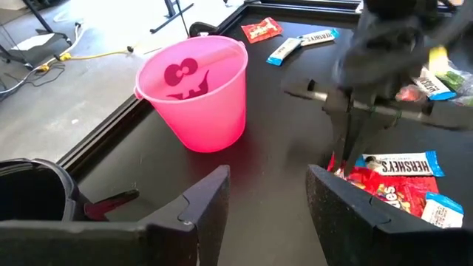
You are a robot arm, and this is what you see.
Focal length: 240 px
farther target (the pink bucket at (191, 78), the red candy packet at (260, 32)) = red candy packet
